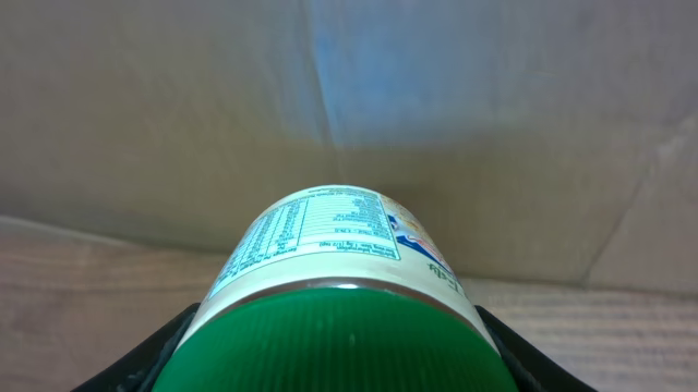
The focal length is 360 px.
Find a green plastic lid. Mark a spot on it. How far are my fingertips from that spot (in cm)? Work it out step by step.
Where the fingertips would meet: pixel (345, 324), depth ≈ 9.5 cm
Green plastic lid: pixel (311, 339), depth ≈ 5.6 cm
Forward = object depth - fingertip depth = 5.6 - 9.5 = -3.9 cm
Right of the fingertips ≈ -0.5 cm
Down from the fingertips ≈ -1.2 cm
Straight-line distance = √(forward² + right² + down²) = √((-3.9)² + (-0.5)² + (-1.2)²) = 4.1 cm
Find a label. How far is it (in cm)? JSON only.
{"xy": [333, 221], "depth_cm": 8.8}
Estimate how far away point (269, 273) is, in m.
0.073
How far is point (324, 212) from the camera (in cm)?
9.3
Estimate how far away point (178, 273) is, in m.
0.275
